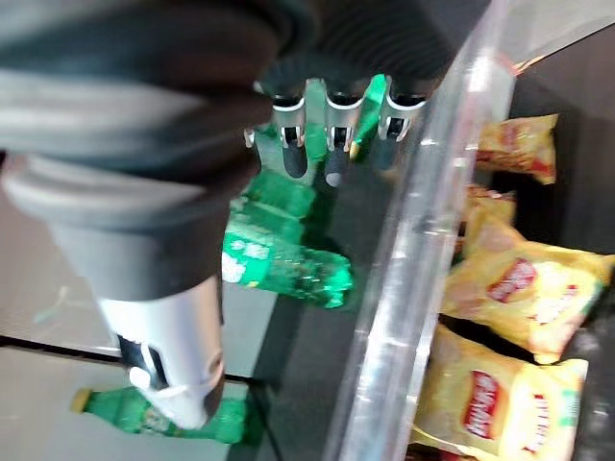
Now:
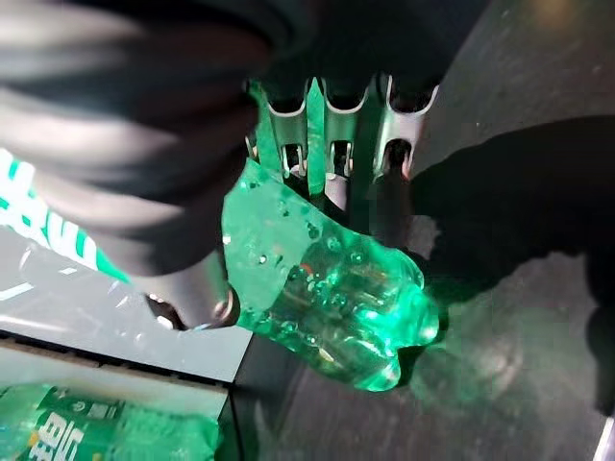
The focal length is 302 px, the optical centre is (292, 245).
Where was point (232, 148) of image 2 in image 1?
on the gripper
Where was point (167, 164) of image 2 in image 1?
on the gripper
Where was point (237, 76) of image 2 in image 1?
on the gripper
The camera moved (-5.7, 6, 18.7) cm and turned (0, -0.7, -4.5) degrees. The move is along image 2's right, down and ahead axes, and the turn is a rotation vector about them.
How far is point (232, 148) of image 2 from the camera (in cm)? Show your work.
Match in image 1: it moves with the camera, so can't triangulate
Depth by eye: about 5.6 cm
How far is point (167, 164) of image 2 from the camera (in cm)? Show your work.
Match in image 1: it moves with the camera, so can't triangulate
Depth by eye: about 4.9 cm
